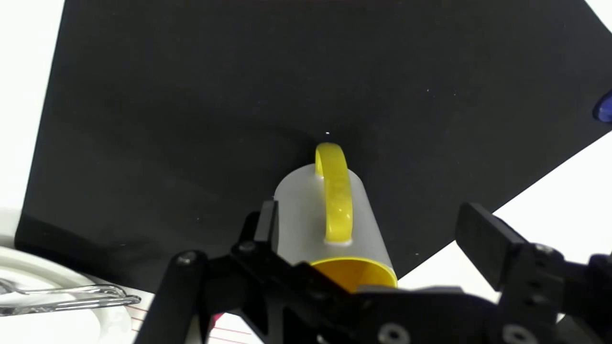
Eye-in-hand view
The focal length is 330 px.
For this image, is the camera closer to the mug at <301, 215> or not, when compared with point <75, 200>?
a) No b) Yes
b
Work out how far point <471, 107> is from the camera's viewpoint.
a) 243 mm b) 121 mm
a
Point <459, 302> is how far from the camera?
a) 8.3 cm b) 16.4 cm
a
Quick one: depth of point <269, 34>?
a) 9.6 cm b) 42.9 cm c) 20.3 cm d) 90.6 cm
c
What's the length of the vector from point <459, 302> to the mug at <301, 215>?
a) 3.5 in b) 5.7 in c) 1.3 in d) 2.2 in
b
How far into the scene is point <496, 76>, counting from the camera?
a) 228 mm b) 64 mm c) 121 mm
a
